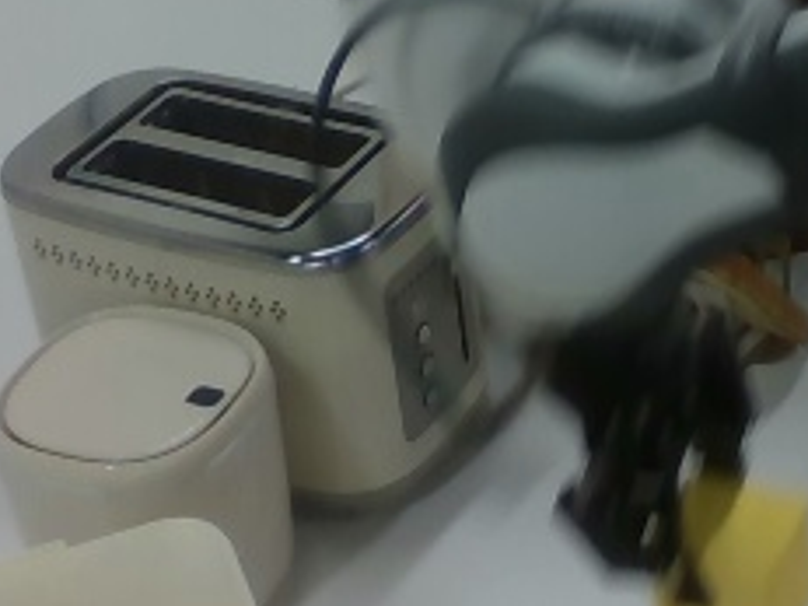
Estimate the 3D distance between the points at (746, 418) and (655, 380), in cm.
11.0
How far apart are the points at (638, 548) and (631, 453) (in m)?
0.04
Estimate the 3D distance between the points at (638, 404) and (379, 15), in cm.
21.0
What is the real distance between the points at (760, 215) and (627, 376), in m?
0.21
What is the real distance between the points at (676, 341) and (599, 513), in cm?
8.0
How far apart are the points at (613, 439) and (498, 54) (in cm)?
19.3
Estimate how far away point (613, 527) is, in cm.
91.5
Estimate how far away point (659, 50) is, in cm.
75.6
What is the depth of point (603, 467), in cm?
92.6
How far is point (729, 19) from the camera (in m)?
0.78
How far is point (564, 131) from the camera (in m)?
0.72
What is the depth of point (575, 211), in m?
0.72
